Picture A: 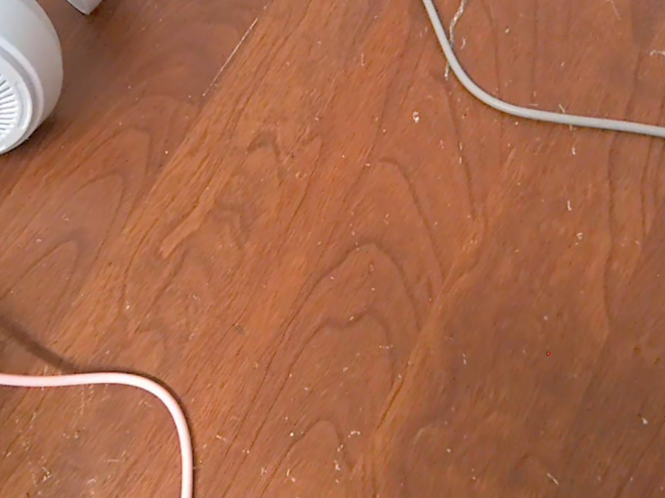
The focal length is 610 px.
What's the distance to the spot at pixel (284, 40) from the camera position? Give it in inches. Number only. 12.7
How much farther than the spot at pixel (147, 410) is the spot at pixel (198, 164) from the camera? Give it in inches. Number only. 1.8
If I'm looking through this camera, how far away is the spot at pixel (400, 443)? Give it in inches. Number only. 9.3
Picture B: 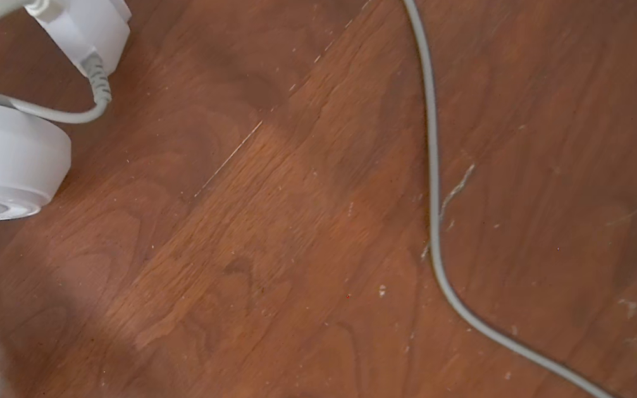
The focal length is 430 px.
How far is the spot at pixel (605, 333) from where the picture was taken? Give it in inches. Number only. 10.3
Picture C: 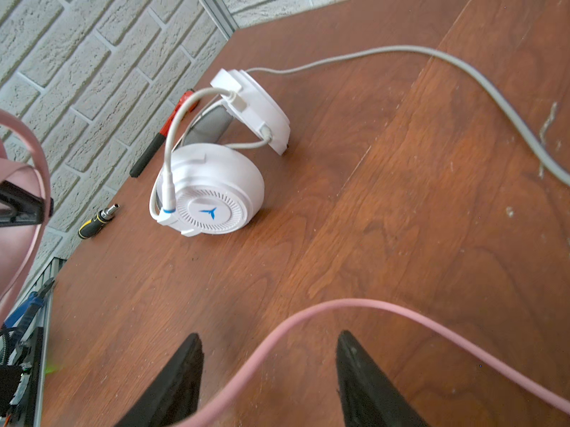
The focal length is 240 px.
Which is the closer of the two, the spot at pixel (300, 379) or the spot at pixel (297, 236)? spot at pixel (300, 379)
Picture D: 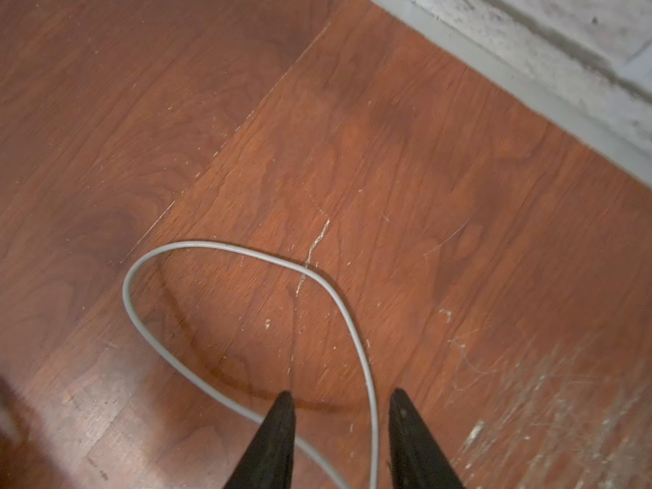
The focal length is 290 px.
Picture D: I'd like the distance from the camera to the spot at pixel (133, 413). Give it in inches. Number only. 7.6
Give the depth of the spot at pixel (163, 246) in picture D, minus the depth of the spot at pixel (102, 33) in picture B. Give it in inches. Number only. 1.8
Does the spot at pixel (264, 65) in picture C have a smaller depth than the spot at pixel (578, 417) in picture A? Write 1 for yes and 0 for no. 0
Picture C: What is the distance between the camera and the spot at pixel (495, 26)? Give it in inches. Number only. 8.2
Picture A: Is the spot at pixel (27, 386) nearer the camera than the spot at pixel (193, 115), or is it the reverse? spot at pixel (27, 386)
